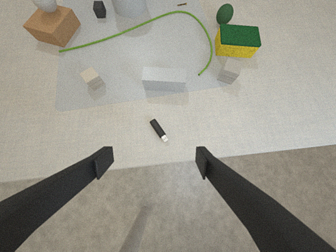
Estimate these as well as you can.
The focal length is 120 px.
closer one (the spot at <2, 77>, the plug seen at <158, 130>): The plug seen at <158, 130>
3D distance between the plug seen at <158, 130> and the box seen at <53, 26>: 32.7 centimeters
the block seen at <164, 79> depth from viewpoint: 22.7 centimeters
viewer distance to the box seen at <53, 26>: 26.0 centimeters
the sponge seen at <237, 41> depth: 25.6 centimeters
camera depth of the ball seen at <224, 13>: 28.5 centimeters
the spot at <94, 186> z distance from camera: 104.4 centimeters
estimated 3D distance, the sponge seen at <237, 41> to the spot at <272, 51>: 11.7 centimeters
